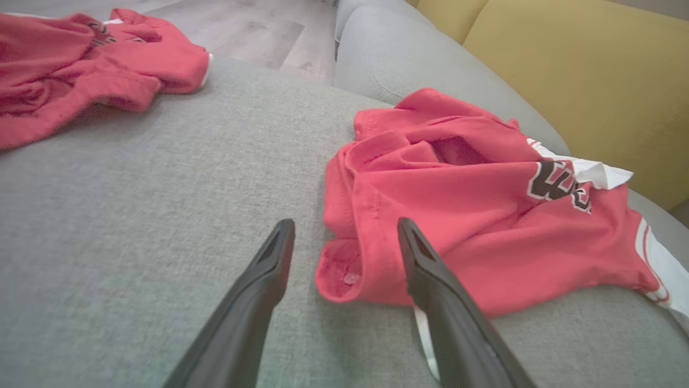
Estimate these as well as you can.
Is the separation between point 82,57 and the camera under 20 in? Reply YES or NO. YES
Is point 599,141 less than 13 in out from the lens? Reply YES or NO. NO
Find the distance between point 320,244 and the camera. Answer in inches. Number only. 5.7
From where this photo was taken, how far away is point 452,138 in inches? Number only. 7.3
